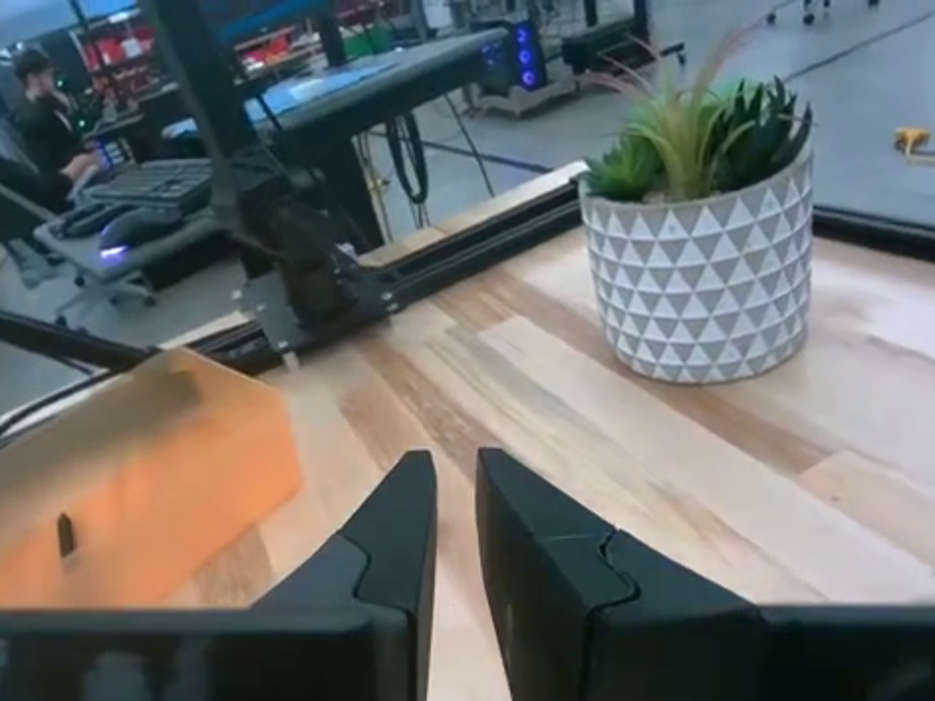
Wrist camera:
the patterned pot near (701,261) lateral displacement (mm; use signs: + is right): 164
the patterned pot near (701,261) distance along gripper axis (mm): 266
